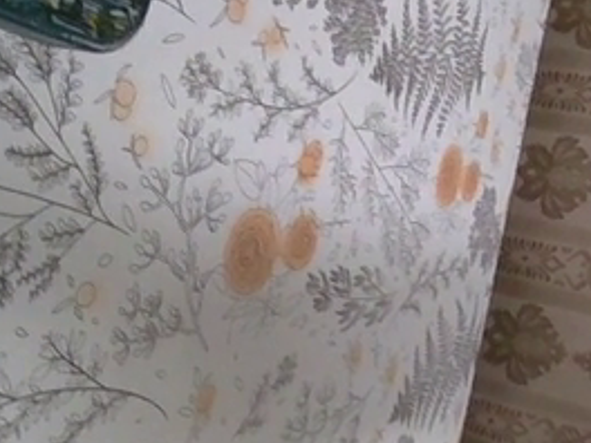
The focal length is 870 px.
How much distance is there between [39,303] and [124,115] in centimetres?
6.9

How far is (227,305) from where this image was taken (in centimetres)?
37.6

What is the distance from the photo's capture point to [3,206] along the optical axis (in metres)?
0.27

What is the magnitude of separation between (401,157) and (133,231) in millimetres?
215

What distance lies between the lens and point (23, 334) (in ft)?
0.92

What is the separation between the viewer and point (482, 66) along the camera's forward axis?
57.0 cm

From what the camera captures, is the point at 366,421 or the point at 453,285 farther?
the point at 453,285

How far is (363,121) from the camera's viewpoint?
1.469 feet

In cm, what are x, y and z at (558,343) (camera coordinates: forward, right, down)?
(69.8, 21.5, 10.0)

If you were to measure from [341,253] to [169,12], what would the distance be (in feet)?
0.60

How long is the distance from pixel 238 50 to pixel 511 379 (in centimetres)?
46.5

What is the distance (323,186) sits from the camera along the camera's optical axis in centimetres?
42.6

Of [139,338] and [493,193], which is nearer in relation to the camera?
[139,338]

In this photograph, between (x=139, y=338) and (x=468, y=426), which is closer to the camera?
(x=139, y=338)

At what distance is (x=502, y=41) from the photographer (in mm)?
594

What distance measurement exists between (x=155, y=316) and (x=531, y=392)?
1.506 ft

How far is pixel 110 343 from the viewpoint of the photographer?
12.50 inches

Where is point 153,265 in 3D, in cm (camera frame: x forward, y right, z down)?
(32.9, -5.2, 1.6)

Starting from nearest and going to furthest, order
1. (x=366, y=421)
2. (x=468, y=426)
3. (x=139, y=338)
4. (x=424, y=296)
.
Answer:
(x=139, y=338), (x=366, y=421), (x=424, y=296), (x=468, y=426)

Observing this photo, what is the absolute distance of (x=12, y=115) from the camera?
0.26 metres

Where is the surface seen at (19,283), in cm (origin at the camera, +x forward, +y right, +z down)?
(27.7, -8.6, 1.9)

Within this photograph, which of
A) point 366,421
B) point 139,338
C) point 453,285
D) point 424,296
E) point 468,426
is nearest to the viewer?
point 139,338

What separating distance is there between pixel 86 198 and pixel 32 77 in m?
0.05
